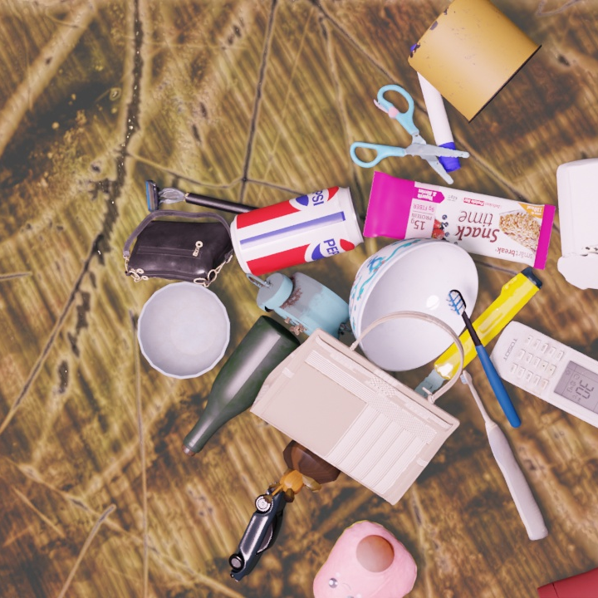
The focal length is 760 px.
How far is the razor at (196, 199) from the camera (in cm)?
86.8
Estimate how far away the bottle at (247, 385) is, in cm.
83.3
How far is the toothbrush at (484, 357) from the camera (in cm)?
77.6
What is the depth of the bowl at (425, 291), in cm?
78.4
